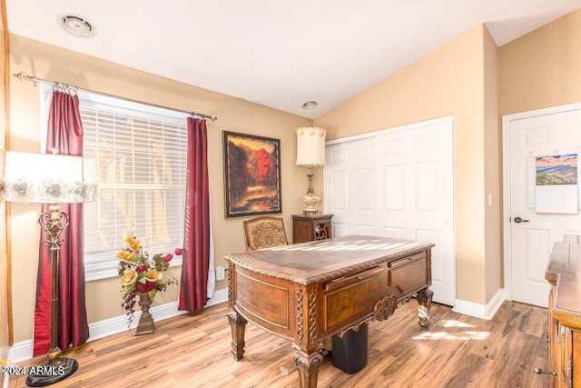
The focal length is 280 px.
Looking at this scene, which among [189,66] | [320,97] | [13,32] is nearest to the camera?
[13,32]

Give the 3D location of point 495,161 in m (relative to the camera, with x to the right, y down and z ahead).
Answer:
(2.32, -0.37, 3.15)

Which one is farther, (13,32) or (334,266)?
(13,32)

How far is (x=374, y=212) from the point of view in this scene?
3838 mm

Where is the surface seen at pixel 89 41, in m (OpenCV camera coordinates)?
(-1.67, -1.26, 2.31)

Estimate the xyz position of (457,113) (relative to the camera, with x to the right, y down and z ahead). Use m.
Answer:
(1.81, -0.87, 3.00)

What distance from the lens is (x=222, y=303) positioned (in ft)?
10.8

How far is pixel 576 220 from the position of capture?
9.34 feet

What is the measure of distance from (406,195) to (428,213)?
34 cm

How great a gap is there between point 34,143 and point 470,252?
13.5 feet

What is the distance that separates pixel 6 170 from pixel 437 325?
358 cm

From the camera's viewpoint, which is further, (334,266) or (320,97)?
(320,97)

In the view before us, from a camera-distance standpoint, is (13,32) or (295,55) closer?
(13,32)

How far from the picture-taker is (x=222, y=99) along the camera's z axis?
11.1 feet

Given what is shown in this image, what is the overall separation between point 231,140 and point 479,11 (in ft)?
9.32

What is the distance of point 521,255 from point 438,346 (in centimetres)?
179

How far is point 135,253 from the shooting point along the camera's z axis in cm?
258

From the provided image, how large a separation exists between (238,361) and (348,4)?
2.99 m

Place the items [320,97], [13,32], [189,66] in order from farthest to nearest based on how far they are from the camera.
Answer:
[320,97] → [189,66] → [13,32]

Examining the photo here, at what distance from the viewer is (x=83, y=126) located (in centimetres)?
247

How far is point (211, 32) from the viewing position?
2.40 metres

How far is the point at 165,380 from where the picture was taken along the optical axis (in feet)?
6.32

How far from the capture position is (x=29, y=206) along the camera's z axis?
2.20m
